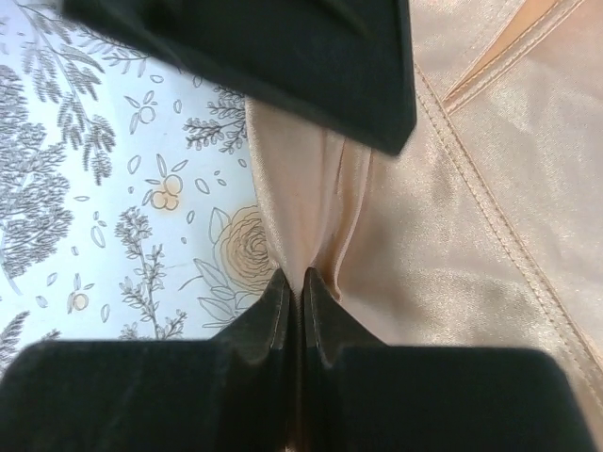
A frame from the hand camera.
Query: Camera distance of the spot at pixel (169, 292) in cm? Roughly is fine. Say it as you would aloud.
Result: seventeen centimetres
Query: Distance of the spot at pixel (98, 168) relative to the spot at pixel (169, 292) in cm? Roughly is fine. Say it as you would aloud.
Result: seven centimetres
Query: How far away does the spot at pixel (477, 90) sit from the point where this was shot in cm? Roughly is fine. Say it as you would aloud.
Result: fifteen centimetres
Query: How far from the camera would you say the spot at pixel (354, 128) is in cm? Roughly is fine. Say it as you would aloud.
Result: nine centimetres
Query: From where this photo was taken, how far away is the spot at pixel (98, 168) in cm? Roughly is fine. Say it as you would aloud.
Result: eighteen centimetres
